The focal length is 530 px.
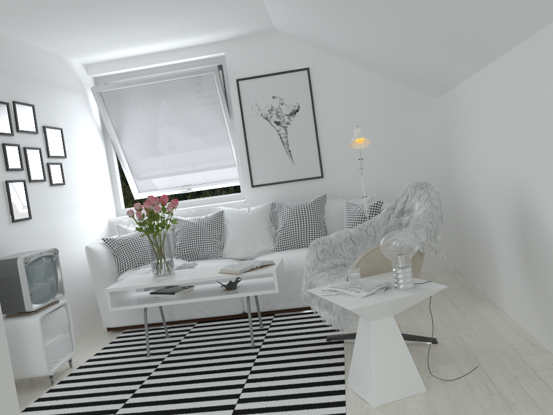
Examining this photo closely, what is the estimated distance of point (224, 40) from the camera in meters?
5.16

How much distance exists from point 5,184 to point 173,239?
1.61m

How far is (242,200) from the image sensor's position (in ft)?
17.3

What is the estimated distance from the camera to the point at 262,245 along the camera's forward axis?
470 centimetres

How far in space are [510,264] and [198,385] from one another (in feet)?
6.74

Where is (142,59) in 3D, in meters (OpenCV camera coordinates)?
(-1.34, -1.48, 5.32)

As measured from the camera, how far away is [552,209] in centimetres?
254

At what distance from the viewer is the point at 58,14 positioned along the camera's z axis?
3.83 metres

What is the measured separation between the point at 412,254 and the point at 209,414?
1.28m

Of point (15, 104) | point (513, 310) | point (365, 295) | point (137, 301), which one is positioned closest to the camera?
point (365, 295)

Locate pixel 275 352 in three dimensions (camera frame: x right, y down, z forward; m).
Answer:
(-0.01, 0.94, 3.41)

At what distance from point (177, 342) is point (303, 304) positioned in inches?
40.5

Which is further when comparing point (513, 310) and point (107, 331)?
point (107, 331)

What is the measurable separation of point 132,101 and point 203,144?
33.0 inches

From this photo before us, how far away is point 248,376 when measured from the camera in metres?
3.07

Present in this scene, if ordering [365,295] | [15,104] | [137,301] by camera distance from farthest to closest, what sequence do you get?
[15,104] → [137,301] → [365,295]

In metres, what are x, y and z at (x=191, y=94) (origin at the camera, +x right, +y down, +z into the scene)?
(-0.84, -1.12, 5.29)

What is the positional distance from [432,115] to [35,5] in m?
3.45

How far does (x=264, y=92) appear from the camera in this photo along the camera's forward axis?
5190 mm

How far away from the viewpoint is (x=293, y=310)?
4270 mm

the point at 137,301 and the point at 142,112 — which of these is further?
the point at 142,112

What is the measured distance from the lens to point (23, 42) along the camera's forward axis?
4314 millimetres

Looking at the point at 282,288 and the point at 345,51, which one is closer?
the point at 282,288
